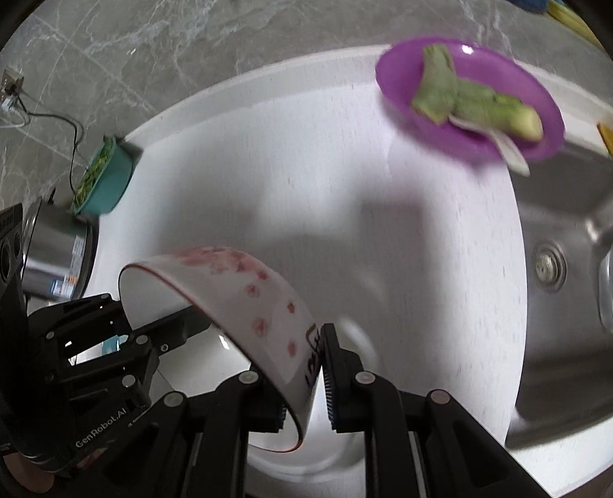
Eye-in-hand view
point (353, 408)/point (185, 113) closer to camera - Point (353, 408).
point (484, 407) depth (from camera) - 15cm.
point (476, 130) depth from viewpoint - 21cm.
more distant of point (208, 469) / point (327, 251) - Point (327, 251).
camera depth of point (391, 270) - 23cm.
